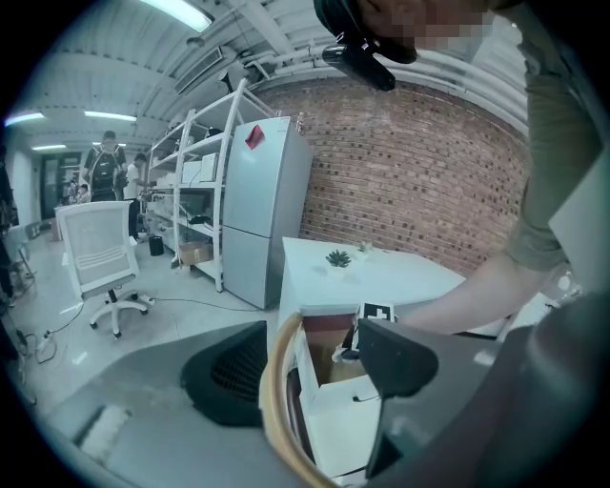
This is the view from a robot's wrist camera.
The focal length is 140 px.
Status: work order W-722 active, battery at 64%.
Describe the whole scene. A wide fisheye view shows an indoor workspace with a brick wall, a tall fridge, white shelving and a white office chair. A person's arm reaches down near a white surface with small green plants on it, close to the gripper. Other people are standing in the background on the left.
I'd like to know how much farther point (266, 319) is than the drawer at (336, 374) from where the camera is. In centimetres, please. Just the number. 70.1
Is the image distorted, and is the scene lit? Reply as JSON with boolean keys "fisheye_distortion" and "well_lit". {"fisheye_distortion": true, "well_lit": true}
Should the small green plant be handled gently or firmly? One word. Gently
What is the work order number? W-722
